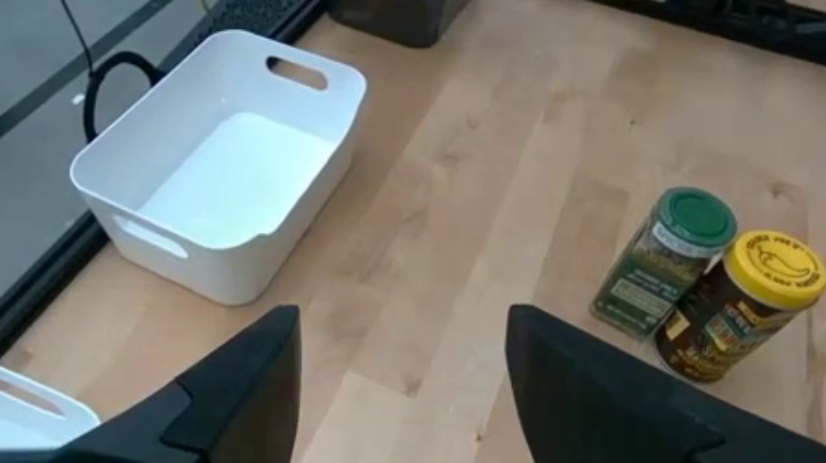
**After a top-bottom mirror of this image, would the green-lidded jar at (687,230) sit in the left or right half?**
Right

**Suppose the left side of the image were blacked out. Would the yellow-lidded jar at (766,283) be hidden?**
No

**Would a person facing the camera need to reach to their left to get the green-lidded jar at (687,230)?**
Yes

